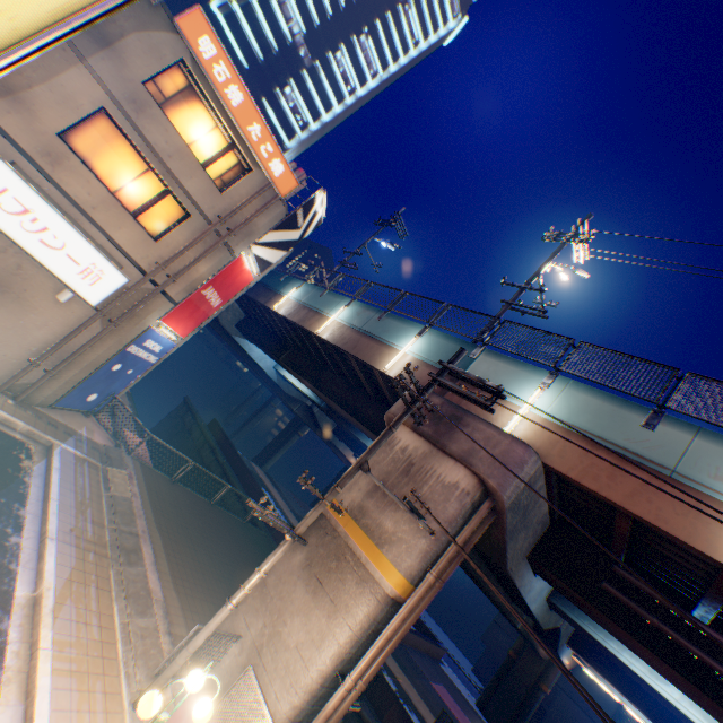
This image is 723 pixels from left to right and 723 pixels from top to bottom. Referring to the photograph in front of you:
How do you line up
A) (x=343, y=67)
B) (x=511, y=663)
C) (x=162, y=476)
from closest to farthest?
1. (x=162, y=476)
2. (x=511, y=663)
3. (x=343, y=67)

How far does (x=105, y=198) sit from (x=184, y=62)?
5128mm

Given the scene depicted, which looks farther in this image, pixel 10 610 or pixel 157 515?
pixel 157 515

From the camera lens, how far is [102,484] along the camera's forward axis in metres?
11.9

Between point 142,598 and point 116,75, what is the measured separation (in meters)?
14.8

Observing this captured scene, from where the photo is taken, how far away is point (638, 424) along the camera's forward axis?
852 centimetres

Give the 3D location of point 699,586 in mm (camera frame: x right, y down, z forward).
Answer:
(7517, 5007, 8031)

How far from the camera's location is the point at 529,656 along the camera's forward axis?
28734 millimetres

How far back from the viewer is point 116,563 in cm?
949

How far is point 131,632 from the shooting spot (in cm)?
806

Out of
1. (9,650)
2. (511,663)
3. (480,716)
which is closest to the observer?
(9,650)

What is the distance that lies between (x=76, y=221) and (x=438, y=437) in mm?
13188

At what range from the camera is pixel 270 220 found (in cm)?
1505

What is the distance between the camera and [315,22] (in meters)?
38.4

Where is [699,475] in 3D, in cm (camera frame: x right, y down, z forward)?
(693, 233, 741)

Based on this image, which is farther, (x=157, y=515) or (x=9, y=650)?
(x=157, y=515)

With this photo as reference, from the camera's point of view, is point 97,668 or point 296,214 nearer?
point 97,668

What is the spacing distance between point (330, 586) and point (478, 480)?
4291 millimetres

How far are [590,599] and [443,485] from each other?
5.18 m

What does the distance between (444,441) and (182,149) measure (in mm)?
12904

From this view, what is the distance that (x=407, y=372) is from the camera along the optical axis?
852 centimetres

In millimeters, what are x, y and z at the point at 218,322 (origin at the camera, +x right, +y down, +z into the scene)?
(-11804, -3219, 29859)

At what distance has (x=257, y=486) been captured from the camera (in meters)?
24.2
